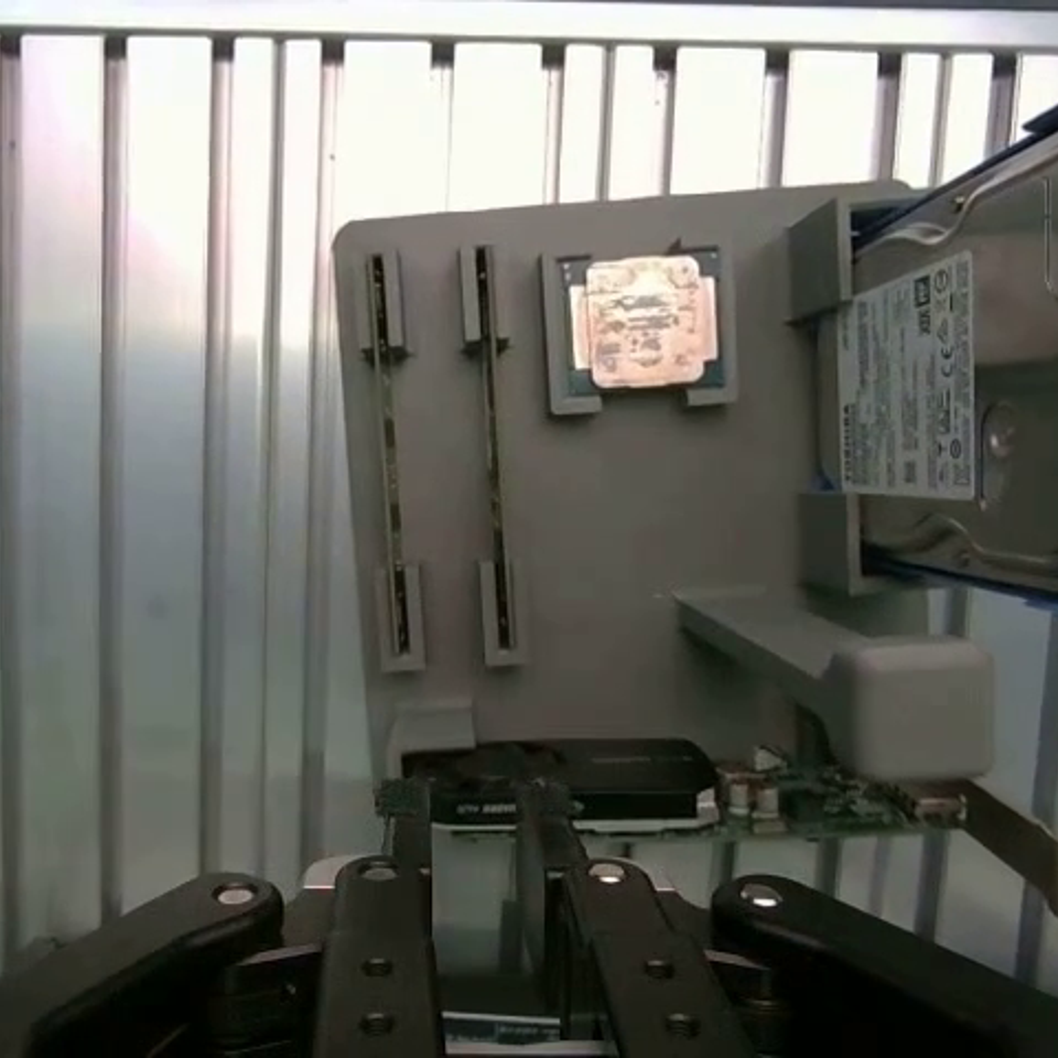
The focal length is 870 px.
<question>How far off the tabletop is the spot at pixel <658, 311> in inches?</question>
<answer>Roughly 0.9 in.</answer>
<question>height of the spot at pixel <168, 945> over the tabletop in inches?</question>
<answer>Roughly 9.4 in.</answer>
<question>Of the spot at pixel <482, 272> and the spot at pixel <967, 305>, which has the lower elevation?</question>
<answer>The spot at pixel <482, 272>.</answer>
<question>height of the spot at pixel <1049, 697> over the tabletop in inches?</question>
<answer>Roughly 0.0 in.</answer>
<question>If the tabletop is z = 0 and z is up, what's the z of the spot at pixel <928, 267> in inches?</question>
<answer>Roughly 3.4 in.</answer>
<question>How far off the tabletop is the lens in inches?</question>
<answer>Roughly 12.8 in.</answer>
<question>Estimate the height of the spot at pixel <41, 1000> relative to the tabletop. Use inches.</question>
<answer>Roughly 9.8 in.</answer>
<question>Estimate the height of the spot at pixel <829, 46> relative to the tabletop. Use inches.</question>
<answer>Roughly 0.0 in.</answer>
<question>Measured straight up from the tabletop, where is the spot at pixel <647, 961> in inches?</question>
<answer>Roughly 9.5 in.</answer>
